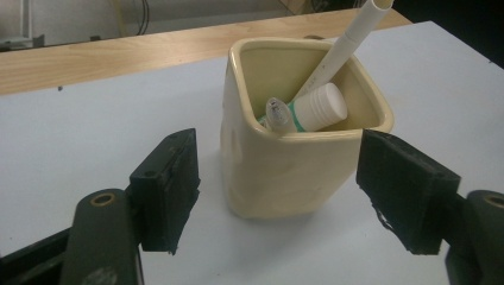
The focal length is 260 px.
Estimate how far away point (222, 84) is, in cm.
29.2
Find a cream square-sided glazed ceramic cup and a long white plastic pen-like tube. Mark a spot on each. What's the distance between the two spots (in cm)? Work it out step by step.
Cream square-sided glazed ceramic cup: pixel (285, 170), depth: about 13.7 cm
Long white plastic pen-like tube: pixel (340, 49), depth: about 15.3 cm
Difference across the image: about 7.9 cm
Depth difference = 15.3 - 13.7 = 1.6 cm
Total distance = sqrt(difference across the image^2 + depth difference^2) = sqrt(7.9^2 + 1.6^2) = 8.1 cm
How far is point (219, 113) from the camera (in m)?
0.267
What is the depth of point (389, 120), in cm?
13.3
